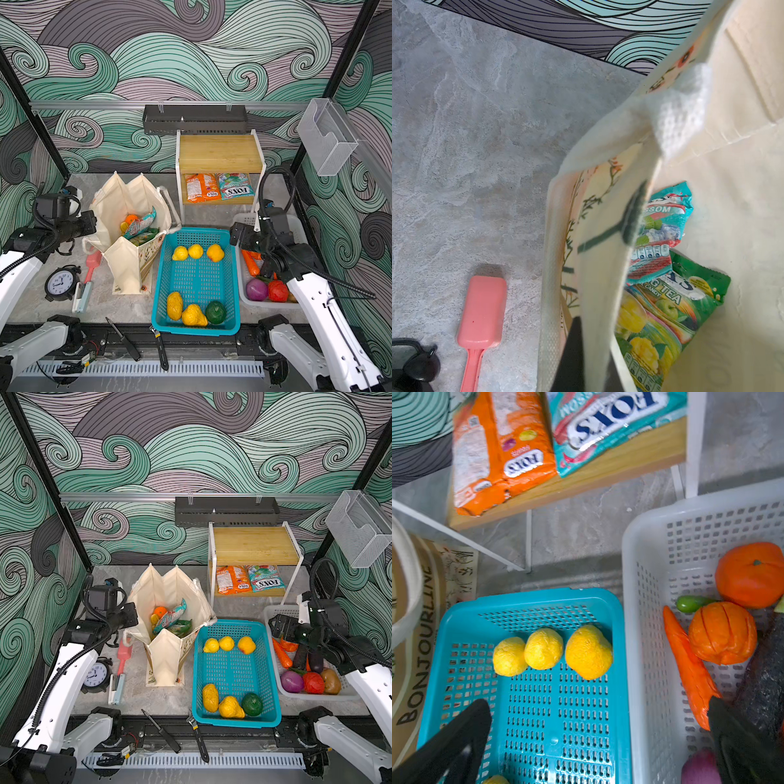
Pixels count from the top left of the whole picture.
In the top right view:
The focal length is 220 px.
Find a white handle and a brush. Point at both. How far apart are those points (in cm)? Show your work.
White handle: pixel (681, 112), depth ≈ 5.8 cm
Brush: pixel (482, 312), depth ≈ 26.3 cm
Difference across the image ≈ 20.6 cm
Depth difference = 26.3 − 5.8 = 20.5 cm
Straight-line distance = √(difference across the image² + depth difference²) = √(20.6² + 20.5²) = 29.1 cm
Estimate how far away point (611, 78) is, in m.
0.478
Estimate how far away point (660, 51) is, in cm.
49.4
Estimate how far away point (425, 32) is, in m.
0.388
